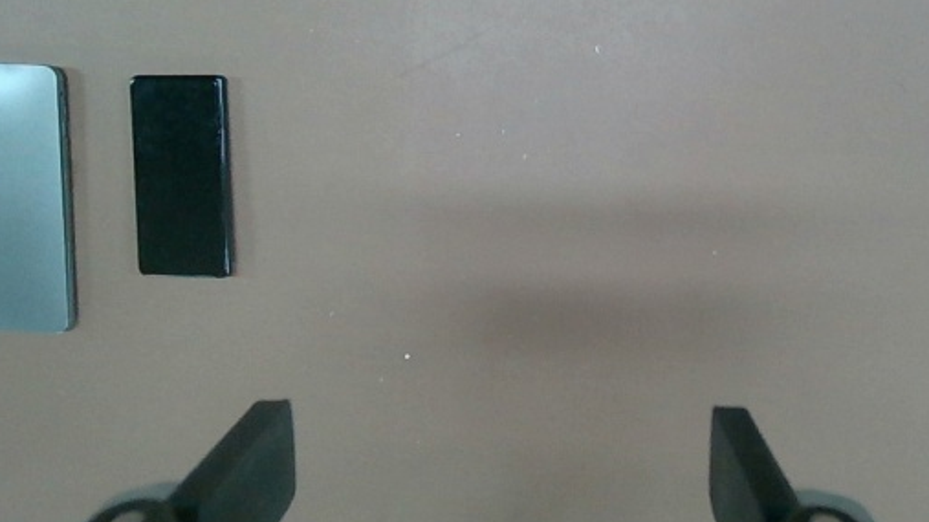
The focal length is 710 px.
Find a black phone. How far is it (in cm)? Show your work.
Location: (178, 110)
Endpoints: (177, 76), (187, 275)
Size in the image = √((187 - 177)² + (275 - 76)²) = 199 px
Physical size ≈ 15.5 cm
Depth = focal length × physical size / size in the image = 710 × 15.5 / 199 = 55.3 cm
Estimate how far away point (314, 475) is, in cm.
57.6
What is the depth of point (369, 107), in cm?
54.1
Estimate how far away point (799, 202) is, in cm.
54.1
